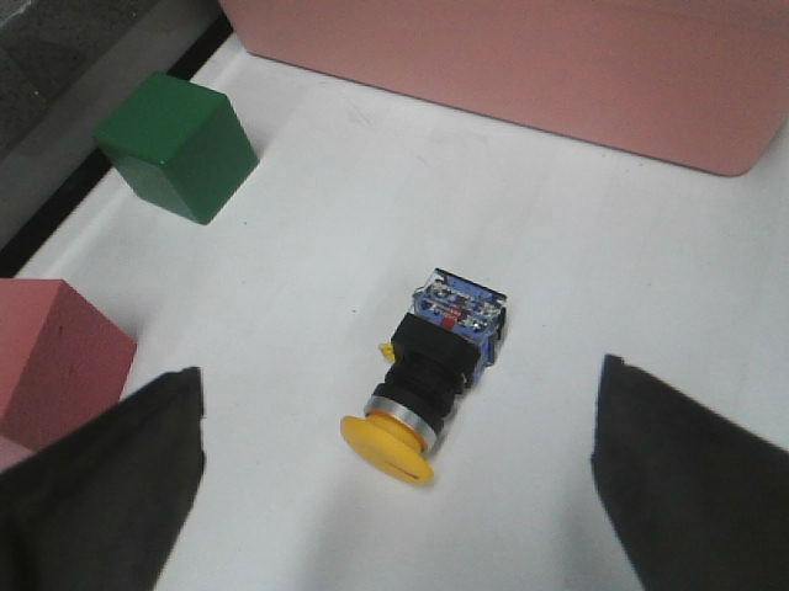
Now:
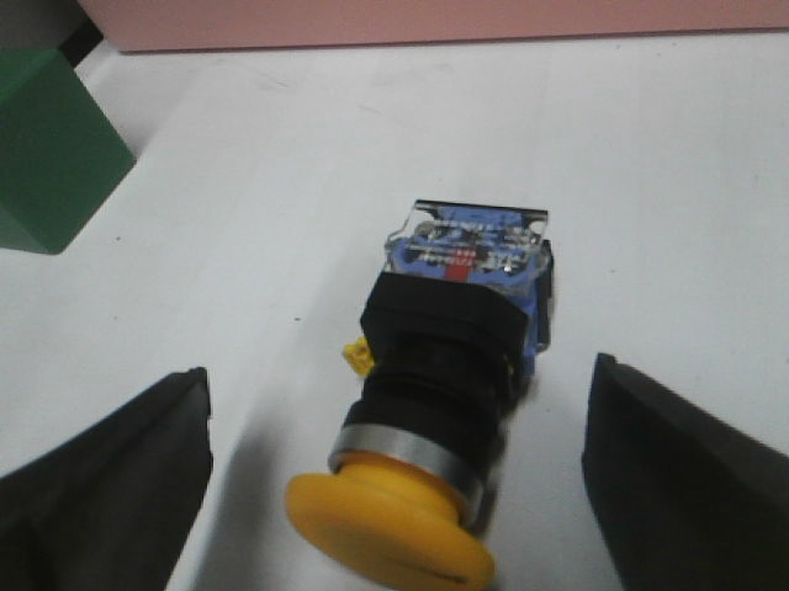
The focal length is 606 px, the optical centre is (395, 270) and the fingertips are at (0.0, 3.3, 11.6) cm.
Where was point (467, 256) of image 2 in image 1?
[455, 315]
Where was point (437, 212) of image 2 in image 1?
[446, 279]
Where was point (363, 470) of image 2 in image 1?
[379, 420]
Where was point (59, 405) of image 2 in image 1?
[209, 332]
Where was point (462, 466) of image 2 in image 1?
[427, 427]
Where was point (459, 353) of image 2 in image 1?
[438, 369]
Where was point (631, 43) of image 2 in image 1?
[613, 155]
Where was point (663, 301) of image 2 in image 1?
[565, 351]
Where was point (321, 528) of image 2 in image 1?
[357, 440]
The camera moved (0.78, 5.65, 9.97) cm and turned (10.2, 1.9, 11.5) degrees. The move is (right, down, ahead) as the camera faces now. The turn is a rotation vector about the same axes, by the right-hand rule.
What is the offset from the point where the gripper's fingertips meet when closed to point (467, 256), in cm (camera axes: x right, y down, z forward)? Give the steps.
Same point in image 1: (455, 315)
Lens distortion: small
With the camera's turn undone = (455, 315) rotated by (-10.2, -1.9, -11.5) degrees = (455, 414)
Parallax in y = 414 − 256 = 158 px
Pixels from centre = 414 − 270 = 144 px
Depth = (focal length × move down − pixels from centre × move ahead) ÷ parallax = (606 × 5.65 − 144 × 9.97) ÷ 158 = (3423.9 − 1435.68) ÷ 158 = 1988.22 ÷ 158 = 12.6 cm
Right of the camera = (x − centre x) × depth ÷ focal length = (467 − 395) × 12.6 ÷ 606 = 1.5 cm
Down from the camera = (y − centre y) × depth ÷ focal length = (256 − 270) × 12.6 ÷ 606 = -0.3 cm
Offset = (right, down, depth) − fingertips = (1.5, -0.3, 12.6) − (0.0, 3.3, 11.6) = (1.5, -3.6, 1.0) cm
Between the fingers? no
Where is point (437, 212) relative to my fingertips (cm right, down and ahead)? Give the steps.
Same point in image 1: (446, 279)
Lens distortion: small
With the camera's turn undone = (446, 279) rotated by (-10.2, -1.9, -11.5) degrees = (438, 379)
Parallax in y = 379 − 212 = 167 px
Pixels from centre = 379 − 270 = 109 px
Depth = (focal length × move down − pixels from centre × move ahead) ÷ parallax = (606 × 5.65 − 109 × 9.97) ÷ 167 = (3423.9 − 1086.73) ÷ 167 = 2337.17 ÷ 167 = 14.0 cm
Right of the camera = (x − centre x) × depth ÷ focal length = (437 − 395) × 14.0 ÷ 606 = 1.0 cm
Down from the camera = (y − centre y) × depth ÷ focal length = (212 − 270) × 14.0 ÷ 606 = -1.3 cm
Offset = (right, down, depth) − fingertips = (1.0, -1.3, 14.0) − (0.0, 3.3, 11.6) = (1.0, -4.6, 2.4) cm
Between the fingers? no
